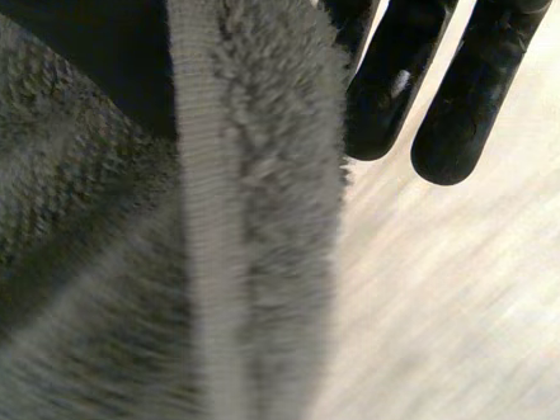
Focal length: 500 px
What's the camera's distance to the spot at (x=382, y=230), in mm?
Along the camera's viewing axis, the spot at (x=382, y=230) is 582 mm out.

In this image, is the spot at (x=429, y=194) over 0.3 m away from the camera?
Yes

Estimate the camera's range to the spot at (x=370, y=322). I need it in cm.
The camera is separated from the spot at (x=370, y=322) by 54.5 cm.

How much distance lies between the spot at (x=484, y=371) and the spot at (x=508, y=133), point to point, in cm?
As the crow flies, the spot at (x=484, y=371) to the spot at (x=508, y=133) is 27.8 cm.

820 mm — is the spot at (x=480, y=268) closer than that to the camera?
Yes

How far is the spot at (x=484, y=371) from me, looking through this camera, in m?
The camera is separated from the spot at (x=484, y=371) by 0.503 m.

